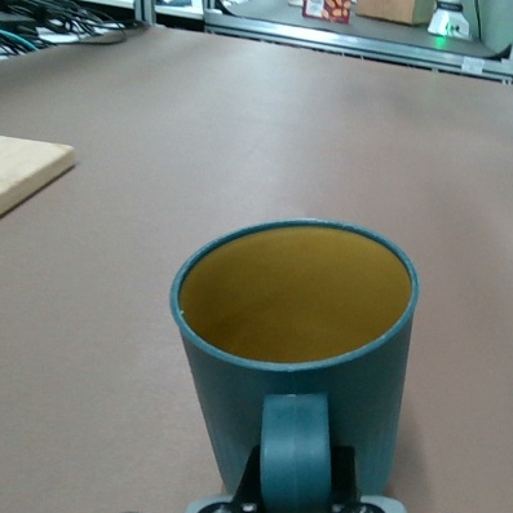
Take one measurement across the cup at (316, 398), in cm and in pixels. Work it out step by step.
Real size ~ 6.9 cm
Edges: (208, 430), (403, 373)
Size in pixels = sqrt((403 - 208)**2 + (430 - 373)**2) = 203 px
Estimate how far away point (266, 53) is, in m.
1.23
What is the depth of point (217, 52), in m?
1.14
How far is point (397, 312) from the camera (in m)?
0.19
